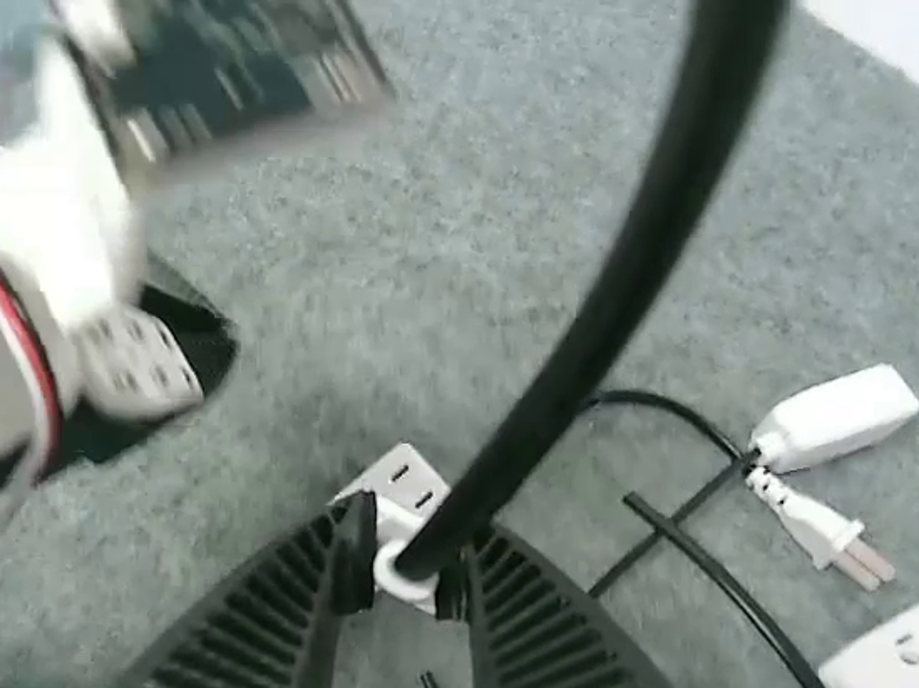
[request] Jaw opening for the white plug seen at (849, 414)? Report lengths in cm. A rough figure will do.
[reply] 3
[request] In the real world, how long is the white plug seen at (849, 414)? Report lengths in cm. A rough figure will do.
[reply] 6
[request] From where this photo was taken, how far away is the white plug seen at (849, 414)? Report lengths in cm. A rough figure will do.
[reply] 27
